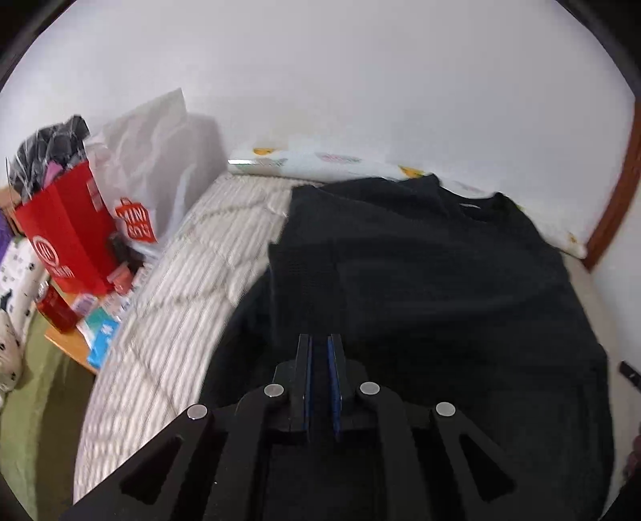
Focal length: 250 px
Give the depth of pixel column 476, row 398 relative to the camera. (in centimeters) 14.4
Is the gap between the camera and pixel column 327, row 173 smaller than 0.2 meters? no
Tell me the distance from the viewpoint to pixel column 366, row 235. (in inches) 9.5
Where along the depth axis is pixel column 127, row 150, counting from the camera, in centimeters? 25.5
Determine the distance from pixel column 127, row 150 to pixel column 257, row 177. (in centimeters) 22.4
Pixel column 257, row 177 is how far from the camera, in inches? 14.3
